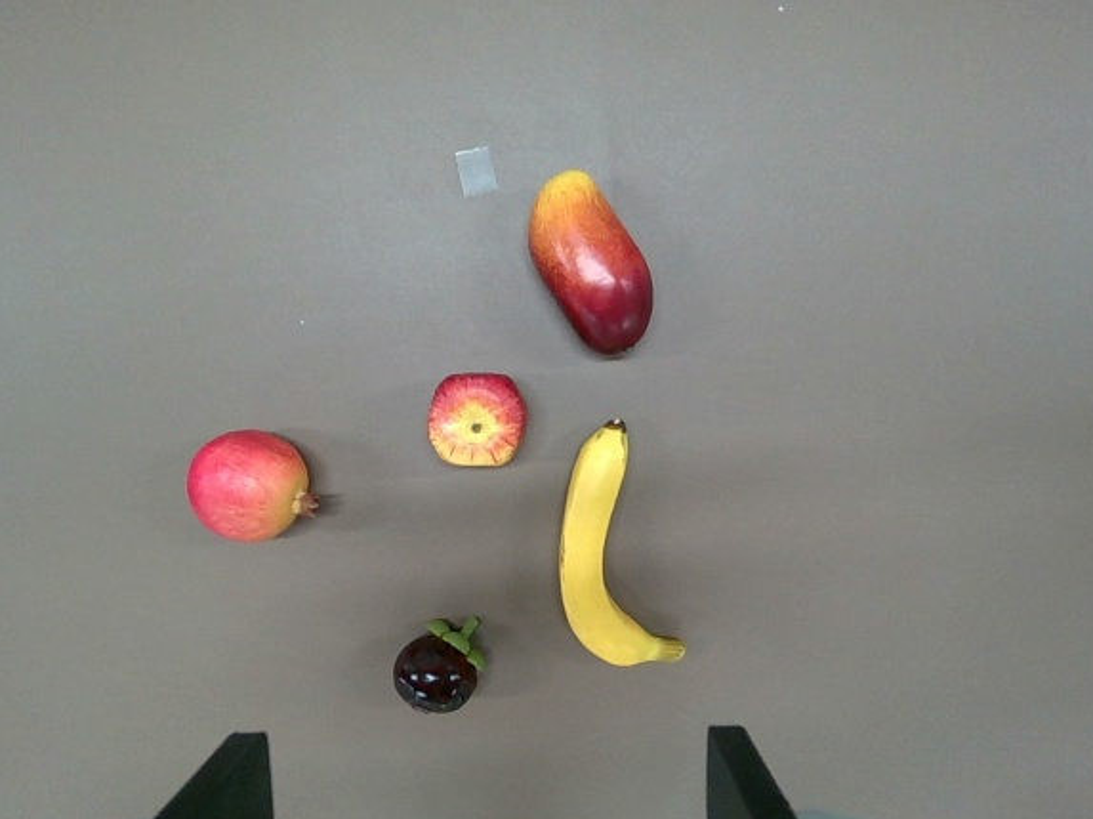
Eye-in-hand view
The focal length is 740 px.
> real length of the oblong red-yellow fruit at (586, 256)?
A: 5.6 cm
B: 11.3 cm
B
> gripper aperture needed for the apple at (477, 411)?
A: 9.8 cm
B: 6.3 cm
C: 4.1 cm
B
> To pick up the oblong red-yellow fruit at (586, 256), how wide is it across?
A: 4.4 cm
B: 2.2 cm
C: 6.2 cm
D: 3.2 cm
C
